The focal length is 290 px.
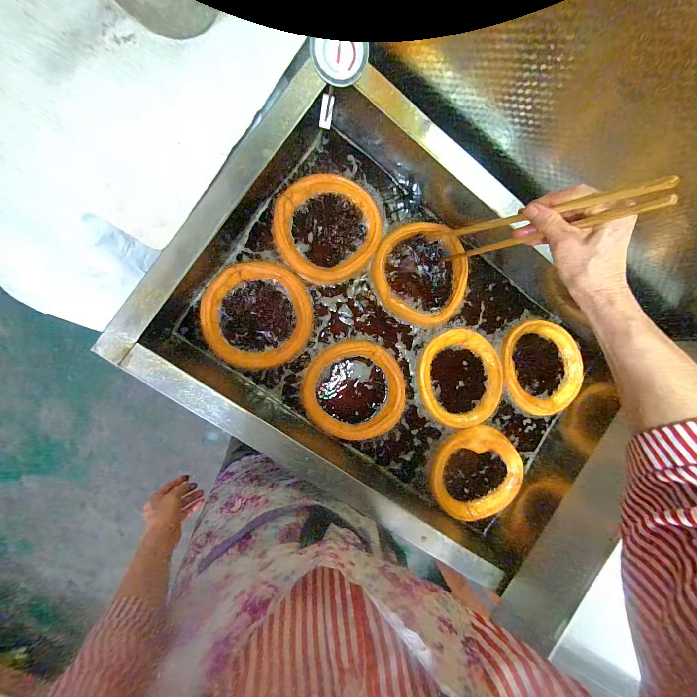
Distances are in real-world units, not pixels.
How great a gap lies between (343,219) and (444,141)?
20.4cm

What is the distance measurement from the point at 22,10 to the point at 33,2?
0.68 inches

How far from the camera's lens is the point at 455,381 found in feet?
1.977

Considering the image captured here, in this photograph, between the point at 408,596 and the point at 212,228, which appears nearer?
the point at 408,596

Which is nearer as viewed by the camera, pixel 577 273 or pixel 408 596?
pixel 408 596

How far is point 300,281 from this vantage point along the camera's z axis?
1.763 ft

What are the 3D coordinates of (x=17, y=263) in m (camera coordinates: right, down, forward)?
(-0.775, -0.198, 0.686)

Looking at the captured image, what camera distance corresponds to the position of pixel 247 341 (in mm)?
534

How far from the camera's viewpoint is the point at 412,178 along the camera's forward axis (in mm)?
571

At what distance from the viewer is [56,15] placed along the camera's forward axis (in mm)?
395

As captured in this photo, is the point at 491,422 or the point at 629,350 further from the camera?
the point at 491,422

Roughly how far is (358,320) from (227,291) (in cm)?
23.9

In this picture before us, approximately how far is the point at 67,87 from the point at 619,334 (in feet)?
2.538

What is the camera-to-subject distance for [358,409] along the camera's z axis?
56.8 centimetres

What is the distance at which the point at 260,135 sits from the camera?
0.448 m

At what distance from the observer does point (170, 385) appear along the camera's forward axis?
41.9 centimetres

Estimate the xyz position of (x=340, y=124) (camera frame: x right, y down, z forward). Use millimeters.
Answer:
(-14, -406, 533)

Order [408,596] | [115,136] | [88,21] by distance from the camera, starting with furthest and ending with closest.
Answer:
[115,136]
[88,21]
[408,596]

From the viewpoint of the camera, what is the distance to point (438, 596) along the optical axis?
0.788ft

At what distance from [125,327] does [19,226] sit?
1.697ft

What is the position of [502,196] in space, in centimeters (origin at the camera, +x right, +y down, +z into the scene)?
(25.9, -25.6, 49.4)

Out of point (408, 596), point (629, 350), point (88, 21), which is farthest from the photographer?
point (88, 21)

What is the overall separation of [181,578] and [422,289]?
592 mm
